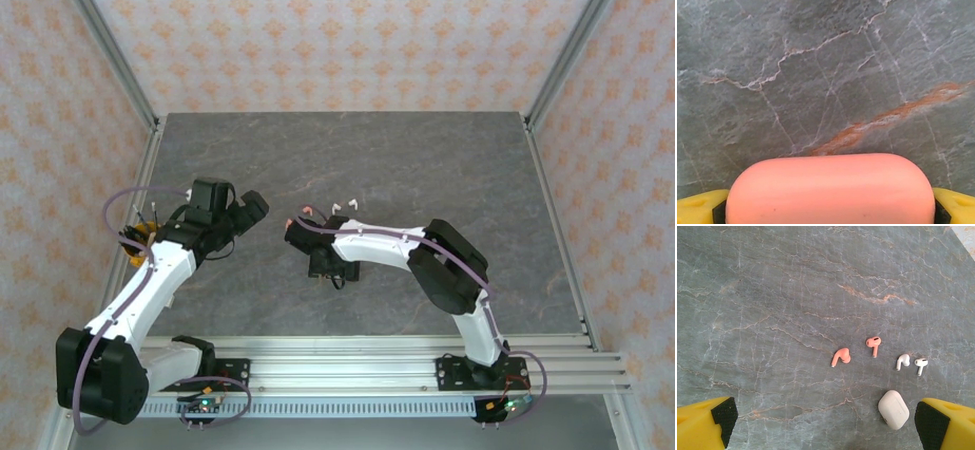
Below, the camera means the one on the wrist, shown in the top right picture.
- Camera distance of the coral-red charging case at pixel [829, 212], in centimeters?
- The distance from the camera to the coral-red charging case at pixel [829, 212] is 7.4 centimeters.
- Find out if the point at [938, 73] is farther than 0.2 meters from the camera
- No
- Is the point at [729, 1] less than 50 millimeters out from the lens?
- No
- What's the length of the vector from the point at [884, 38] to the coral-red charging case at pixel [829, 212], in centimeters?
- The distance from the point at [884, 38] to the coral-red charging case at pixel [829, 212] is 5.1 centimeters.
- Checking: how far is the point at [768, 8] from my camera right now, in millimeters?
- Measured from the camera, the point at [768, 8] is 77 millimeters away.
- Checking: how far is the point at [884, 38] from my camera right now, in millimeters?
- The estimated depth of the point at [884, 38] from the camera is 80 millimeters.
